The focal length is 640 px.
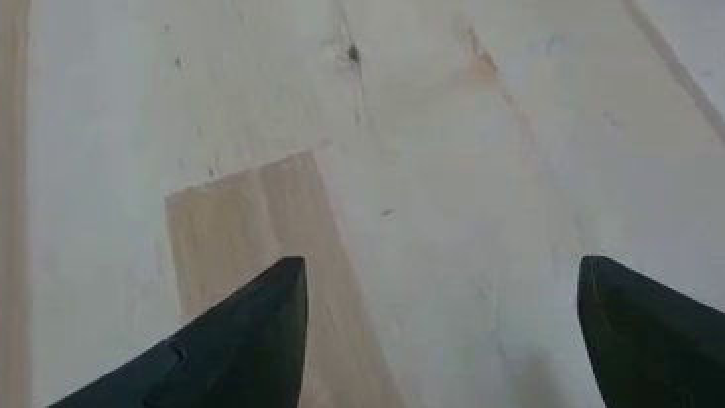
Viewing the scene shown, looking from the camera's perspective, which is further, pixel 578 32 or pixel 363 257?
pixel 578 32

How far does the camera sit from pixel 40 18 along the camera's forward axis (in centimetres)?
19.2

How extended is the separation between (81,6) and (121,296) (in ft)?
0.317

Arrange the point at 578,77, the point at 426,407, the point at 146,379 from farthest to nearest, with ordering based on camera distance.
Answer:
the point at 578,77 > the point at 426,407 > the point at 146,379

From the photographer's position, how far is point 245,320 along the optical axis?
8.2cm

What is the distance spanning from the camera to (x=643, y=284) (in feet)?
0.301

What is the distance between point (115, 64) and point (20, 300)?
6.9 centimetres

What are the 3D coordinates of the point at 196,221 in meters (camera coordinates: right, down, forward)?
(-0.039, 0.004, 0.154)

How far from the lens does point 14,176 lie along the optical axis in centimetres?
16.7

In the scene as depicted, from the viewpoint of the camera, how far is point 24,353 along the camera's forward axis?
0.145m

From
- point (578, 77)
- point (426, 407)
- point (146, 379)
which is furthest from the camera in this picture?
point (578, 77)

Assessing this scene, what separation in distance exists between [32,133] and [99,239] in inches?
1.61

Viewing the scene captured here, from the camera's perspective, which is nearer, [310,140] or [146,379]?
[146,379]

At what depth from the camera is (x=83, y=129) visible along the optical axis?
6.73 inches

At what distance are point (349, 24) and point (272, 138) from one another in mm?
41

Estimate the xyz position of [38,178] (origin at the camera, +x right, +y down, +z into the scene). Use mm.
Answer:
(-83, -7, 165)

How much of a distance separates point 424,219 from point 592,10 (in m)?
0.077

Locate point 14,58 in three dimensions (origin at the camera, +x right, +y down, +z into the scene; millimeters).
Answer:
(-101, -42, 186)

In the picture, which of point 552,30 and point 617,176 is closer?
point 617,176

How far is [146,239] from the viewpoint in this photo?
0.154 meters

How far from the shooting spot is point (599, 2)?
17.1cm

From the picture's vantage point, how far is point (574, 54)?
16.4 cm

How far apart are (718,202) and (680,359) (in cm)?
8.1
